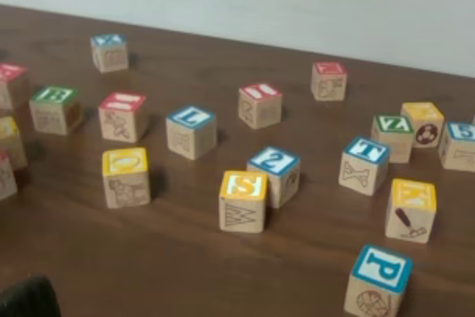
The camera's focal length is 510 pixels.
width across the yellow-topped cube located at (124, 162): 1.1 inches
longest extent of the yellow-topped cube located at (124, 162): 1.6 inches
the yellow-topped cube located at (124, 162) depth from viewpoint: 13.9 inches
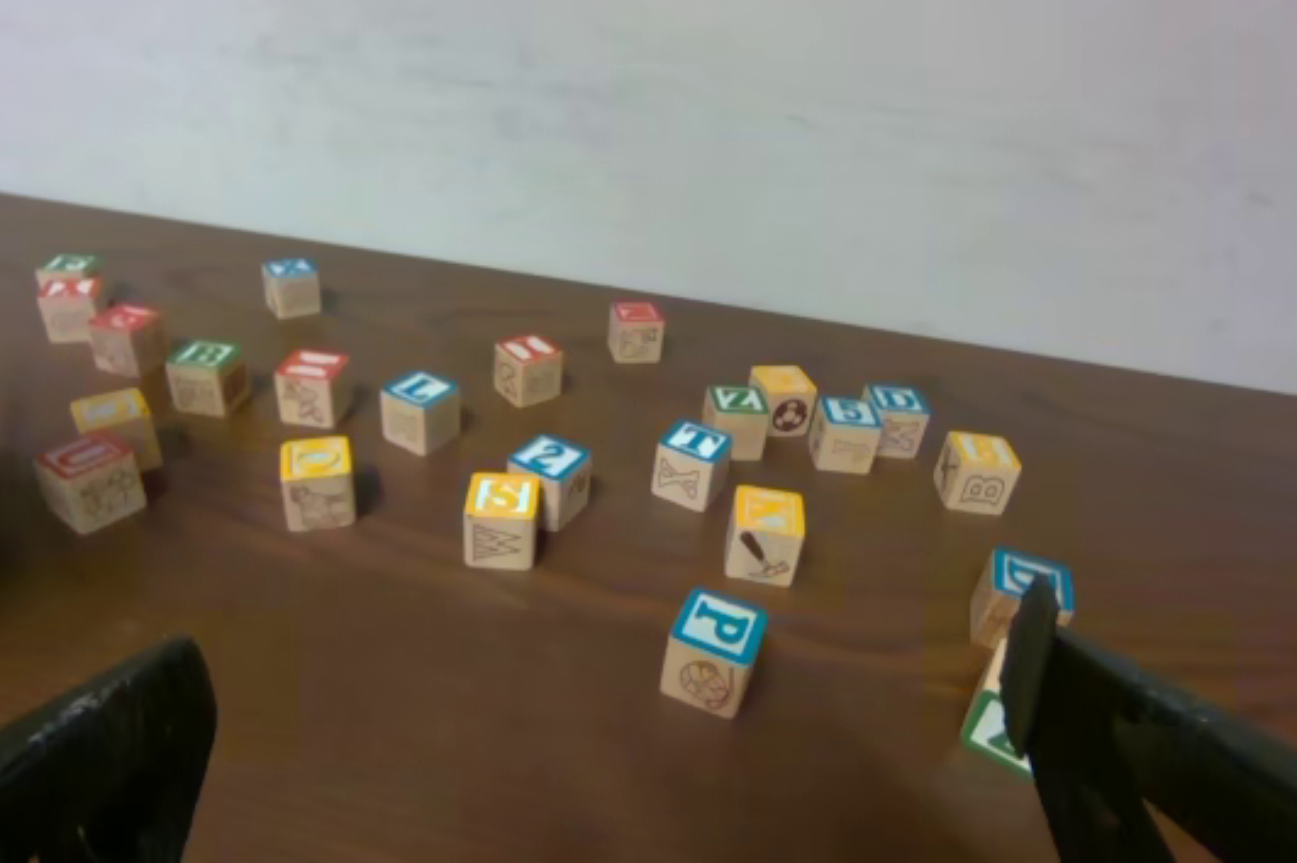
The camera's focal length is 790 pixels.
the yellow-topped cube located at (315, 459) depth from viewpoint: 13.9 inches
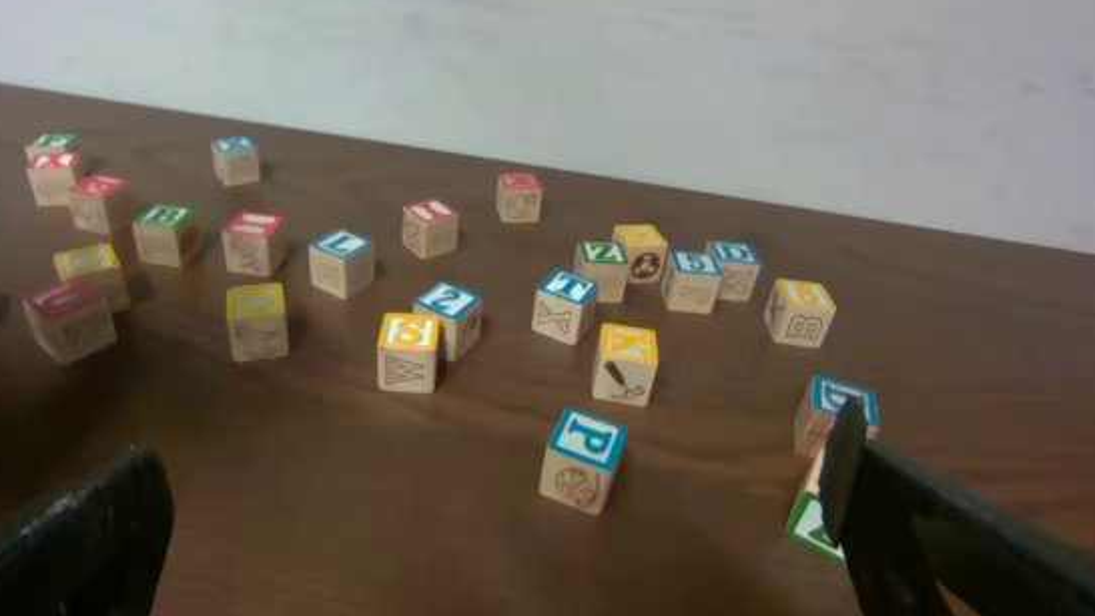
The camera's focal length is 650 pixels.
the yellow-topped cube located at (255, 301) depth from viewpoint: 13.9 inches
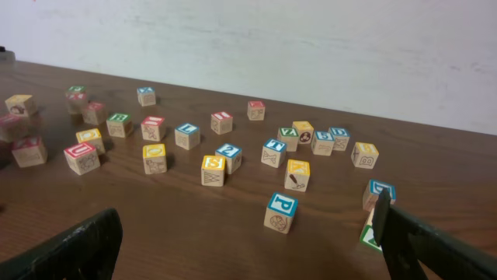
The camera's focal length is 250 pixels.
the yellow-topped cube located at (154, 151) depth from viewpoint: 13.9 inches
